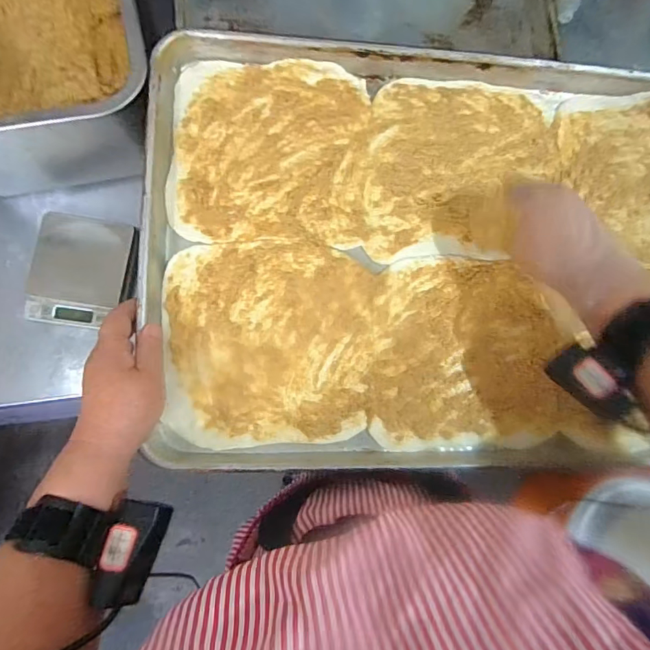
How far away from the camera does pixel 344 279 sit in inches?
17.03

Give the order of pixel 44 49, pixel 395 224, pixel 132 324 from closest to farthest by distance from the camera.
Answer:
pixel 132 324, pixel 395 224, pixel 44 49

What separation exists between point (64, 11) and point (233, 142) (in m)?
0.267

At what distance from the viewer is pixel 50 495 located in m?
0.323

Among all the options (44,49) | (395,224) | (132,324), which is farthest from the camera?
(44,49)

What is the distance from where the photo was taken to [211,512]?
1270mm

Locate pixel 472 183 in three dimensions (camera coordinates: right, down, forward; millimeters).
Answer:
(154, -144, 449)

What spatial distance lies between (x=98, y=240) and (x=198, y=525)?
3.205 ft

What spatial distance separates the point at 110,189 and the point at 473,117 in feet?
1.398

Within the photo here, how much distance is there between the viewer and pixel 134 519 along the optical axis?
320 millimetres

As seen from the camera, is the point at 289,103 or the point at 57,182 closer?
the point at 289,103

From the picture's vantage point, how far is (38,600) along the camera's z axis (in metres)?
0.287

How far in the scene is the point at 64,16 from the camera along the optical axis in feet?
1.778

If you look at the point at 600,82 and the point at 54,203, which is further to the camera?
the point at 54,203

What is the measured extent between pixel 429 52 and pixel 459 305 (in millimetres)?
252

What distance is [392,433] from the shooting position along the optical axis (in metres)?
0.408

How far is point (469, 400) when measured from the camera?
411 mm

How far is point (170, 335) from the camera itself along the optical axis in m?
0.424

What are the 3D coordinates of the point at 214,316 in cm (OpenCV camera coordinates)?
(-10.0, -0.6, 42.3)

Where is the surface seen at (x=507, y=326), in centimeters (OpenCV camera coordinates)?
(18.6, 0.2, 42.7)

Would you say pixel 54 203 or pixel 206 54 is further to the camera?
pixel 54 203

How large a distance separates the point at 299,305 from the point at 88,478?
22.0 centimetres

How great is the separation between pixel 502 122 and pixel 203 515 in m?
1.224
